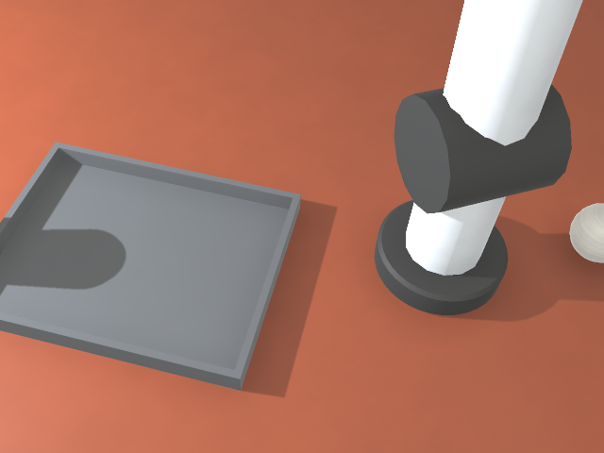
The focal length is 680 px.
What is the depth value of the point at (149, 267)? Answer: 73.6 centimeters
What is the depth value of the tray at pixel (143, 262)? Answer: 73.9 centimeters
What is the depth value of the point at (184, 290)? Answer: 72.0 centimeters
